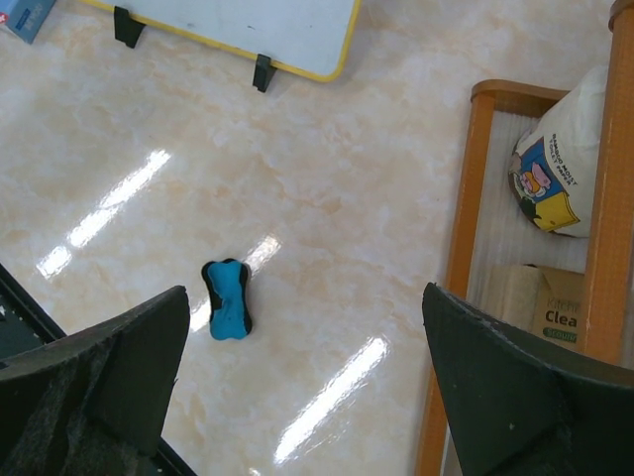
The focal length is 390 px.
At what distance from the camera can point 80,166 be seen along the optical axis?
397mm

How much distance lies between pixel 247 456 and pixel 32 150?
38.0 cm

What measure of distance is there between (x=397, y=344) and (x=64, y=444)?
33.8cm

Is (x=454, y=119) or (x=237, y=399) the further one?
(x=454, y=119)

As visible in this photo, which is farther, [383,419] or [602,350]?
[383,419]

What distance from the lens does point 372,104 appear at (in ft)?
1.327

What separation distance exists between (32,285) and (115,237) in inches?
3.76

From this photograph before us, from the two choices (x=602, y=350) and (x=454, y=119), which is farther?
(x=454, y=119)

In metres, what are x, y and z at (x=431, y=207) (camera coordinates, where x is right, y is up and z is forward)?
(0.117, 0.034, 0.395)

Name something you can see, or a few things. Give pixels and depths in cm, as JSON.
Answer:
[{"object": "white printed bag", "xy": [555, 159], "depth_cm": 29.6}, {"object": "cardboard box", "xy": [535, 307], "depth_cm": 31.5}, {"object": "orange wooden rack", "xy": [459, 248], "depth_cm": 36.7}]

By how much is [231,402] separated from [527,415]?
0.346 metres

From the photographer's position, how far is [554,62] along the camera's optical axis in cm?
41.0

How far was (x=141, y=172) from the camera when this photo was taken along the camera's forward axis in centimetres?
39.7

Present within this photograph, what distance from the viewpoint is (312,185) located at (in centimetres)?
39.6

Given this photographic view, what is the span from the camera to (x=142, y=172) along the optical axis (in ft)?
1.301

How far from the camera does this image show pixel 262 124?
40.2 cm

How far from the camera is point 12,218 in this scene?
0.392m

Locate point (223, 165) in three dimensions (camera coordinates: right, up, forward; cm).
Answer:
(-9.6, 7.8, 39.8)
